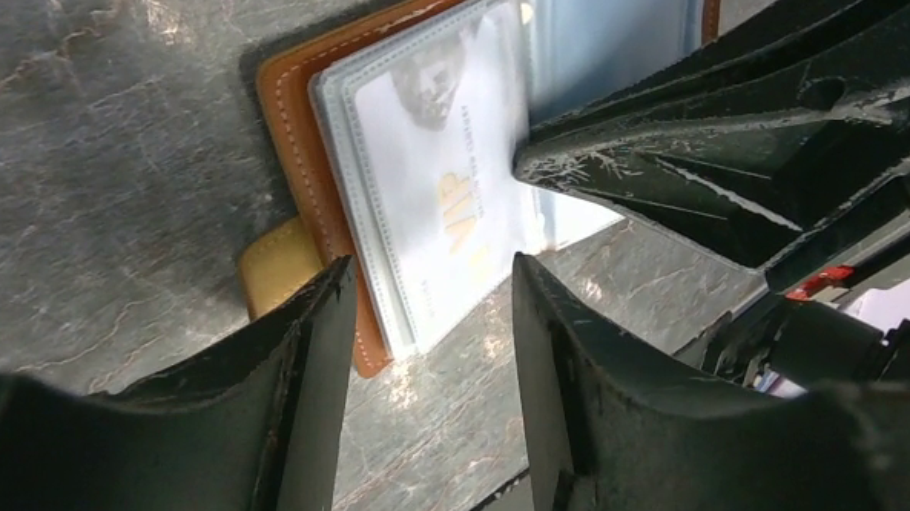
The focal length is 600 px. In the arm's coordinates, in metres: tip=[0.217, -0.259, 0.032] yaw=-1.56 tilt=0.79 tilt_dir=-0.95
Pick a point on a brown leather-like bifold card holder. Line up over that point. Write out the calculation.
Brown leather-like bifold card holder: pixel (286, 258)
Spot straight below the gripper: (392, 247)
Gap right in the picture ≈ -0.027 m
Gap up in the picture ≈ 0.004 m
Picture right, in the arm's axes = (cos(yaw), sin(yaw)) = (cos(-1.56), sin(-1.56)) = (0.011, -1.000)
Picture up, in the arm's axes = (-sin(yaw), cos(yaw)) = (1.000, 0.011)
Move = gap right · picture right + gap up · picture up = -0.027 · (0.011, -1.000) + 0.004 · (1.000, 0.011) = (0.004, 0.027) m
Goal = tip + move = (0.217, -0.259) + (0.004, 0.027) = (0.221, -0.232) m
Distance to move = √(0.004² + 0.027²) = 0.027 m
Lined up before the move (within 0.02 m)? 0.027 ≥ 0.02, so no
